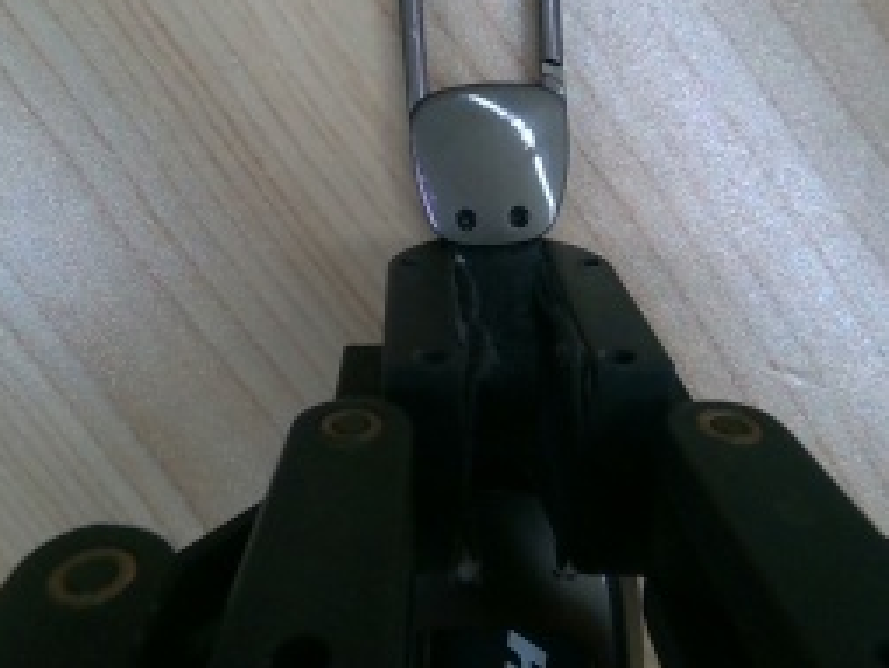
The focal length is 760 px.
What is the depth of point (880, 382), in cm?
11.0
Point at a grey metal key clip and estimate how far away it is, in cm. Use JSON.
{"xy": [488, 131], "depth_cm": 8.4}
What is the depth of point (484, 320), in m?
0.09
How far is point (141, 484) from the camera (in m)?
0.11
